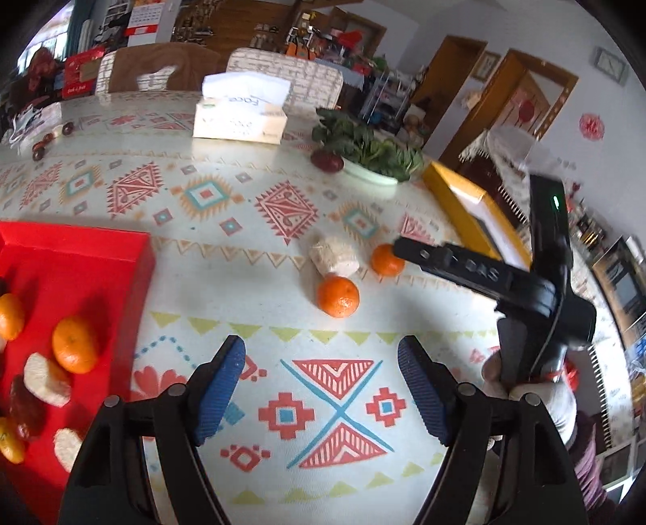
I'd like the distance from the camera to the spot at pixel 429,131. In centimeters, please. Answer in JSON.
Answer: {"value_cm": 270.7}
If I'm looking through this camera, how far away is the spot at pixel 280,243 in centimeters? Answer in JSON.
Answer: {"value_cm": 23.4}
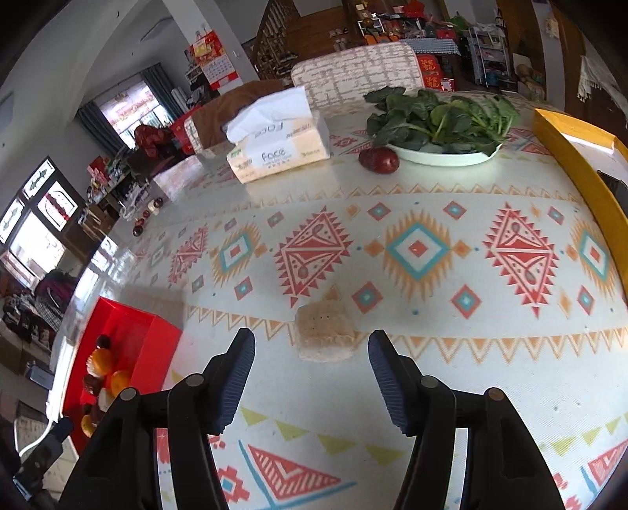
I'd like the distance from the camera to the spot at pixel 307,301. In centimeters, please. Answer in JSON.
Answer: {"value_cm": 18.5}
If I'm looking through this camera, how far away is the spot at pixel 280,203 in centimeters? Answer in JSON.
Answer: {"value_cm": 27.9}
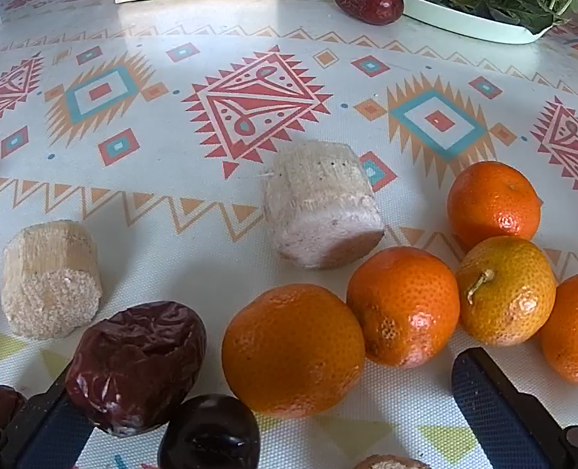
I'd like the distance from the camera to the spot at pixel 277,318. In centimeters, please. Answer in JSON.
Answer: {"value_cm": 8.9}
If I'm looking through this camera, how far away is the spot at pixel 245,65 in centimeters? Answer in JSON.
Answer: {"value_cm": 21.3}
